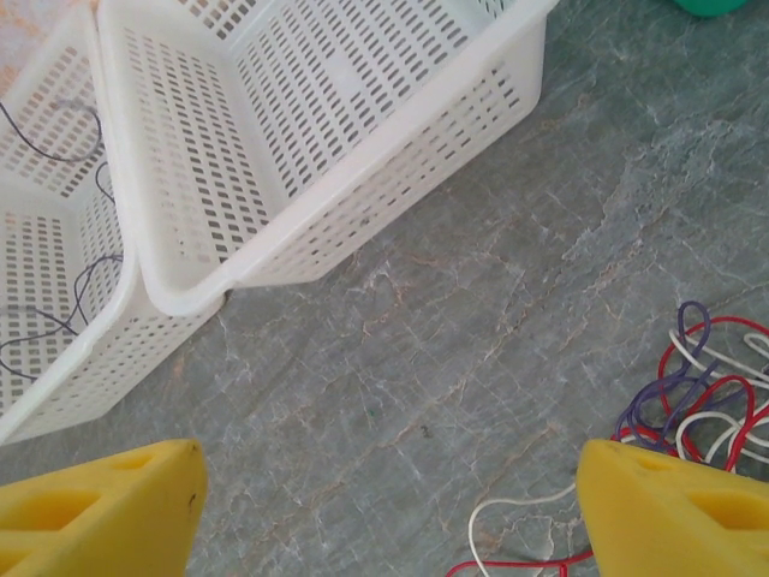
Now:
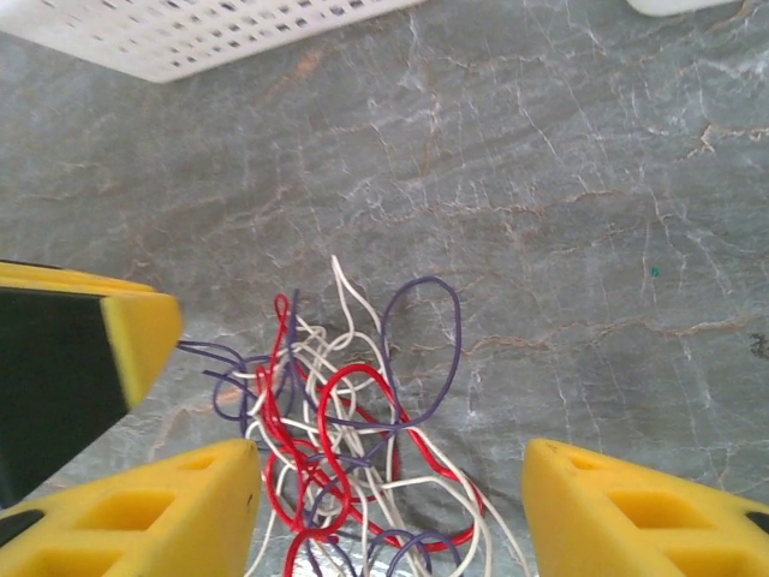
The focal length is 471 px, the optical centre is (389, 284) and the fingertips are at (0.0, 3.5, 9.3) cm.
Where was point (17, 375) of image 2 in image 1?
out of view
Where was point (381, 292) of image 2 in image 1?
[258, 492]
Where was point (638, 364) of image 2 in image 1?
[384, 471]
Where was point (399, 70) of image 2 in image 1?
[223, 351]
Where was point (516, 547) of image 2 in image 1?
out of view
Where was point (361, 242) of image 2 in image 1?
[238, 466]
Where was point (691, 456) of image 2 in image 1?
[423, 511]
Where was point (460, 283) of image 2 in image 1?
[292, 466]
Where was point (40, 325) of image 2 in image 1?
out of view
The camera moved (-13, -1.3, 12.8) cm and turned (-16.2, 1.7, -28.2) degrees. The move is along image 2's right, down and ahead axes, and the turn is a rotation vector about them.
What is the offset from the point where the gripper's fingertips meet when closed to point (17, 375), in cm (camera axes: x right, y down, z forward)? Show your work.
Match in image 1: out of view, so can't triangulate
Estimated depth: about 11.6 cm
Right of the camera: about -9.3 cm
Down from the camera: about 2.3 cm
Offset = (right, down, depth) - fingertips = (-9.3, 2.3, 11.6) - (0.0, 3.5, 9.3) = (-9.3, -1.2, 2.3) cm
Would the fingertips close on that exact spot? no
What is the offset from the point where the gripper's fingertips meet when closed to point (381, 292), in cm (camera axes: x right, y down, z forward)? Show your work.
Match in image 1: (258, 492)
Lens distortion: small
With the camera's turn undone = (258, 492) rotated by (16.2, -1.7, 28.2) degrees = (203, 270)
Parallax in x = 203 - 381 = -178 px
Pixels from centre = 203 - 389 = -186 px
Depth = (focal length * move right - pixels from centre * move ahead) / parallax = (471 * (-13) - (-186) * 12.8) / (-178) = (-6123 - (-2380.8)) / (-178) = -3742.2 / (-178) = 21.0 cm
Right of the camera = (x - centre x) * depth / focal length = (381 - 389) * 21.0 / 471 = -0.4 cm
Down from the camera = (y - centre y) * depth / focal length = (292 - 284) * 21.0 / 471 = 0.4 cm
Offset = (right, down, depth) - fingertips = (-0.4, 0.4, 21.0) - (0.0, 3.5, 9.3) = (-0.4, -3.1, 11.7) cm
Would the fingertips close on that exact spot? no
